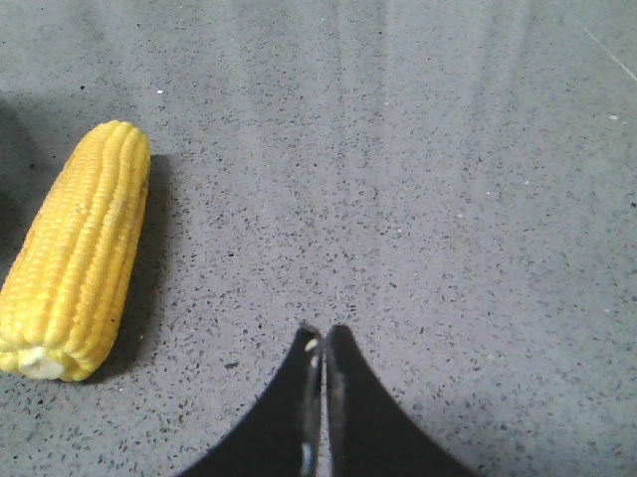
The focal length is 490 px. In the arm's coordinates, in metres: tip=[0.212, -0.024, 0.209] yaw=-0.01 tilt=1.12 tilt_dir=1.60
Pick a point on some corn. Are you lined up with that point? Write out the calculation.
Corn: at (65, 287)
Spot straight below the gripper: below the image
Offset right in the image: about -0.114 m
Offset up in the image: about 0.069 m
Image right, in the arm's axes = (cos(yaw), sin(yaw)) = (cos(-0.01), sin(-0.01)) = (1.000, -0.010)
Image up, in the arm's axes = (-sin(yaw), cos(yaw)) = (0.010, 1.000)
Move = offset right * image right + offset up * image up = -0.114 * (1.000, -0.010) + 0.069 * (0.010, 1.000) = (-0.113, 0.070) m
New position = tip + move = (0.212, -0.024) + (-0.113, 0.070) = (0.099, 0.046) m
Length of the move = sqrt((-0.113)^2 + 0.070^2) = 0.133 m
Lined up (within 0.02 m)? 0.133 >= 0.02, so no
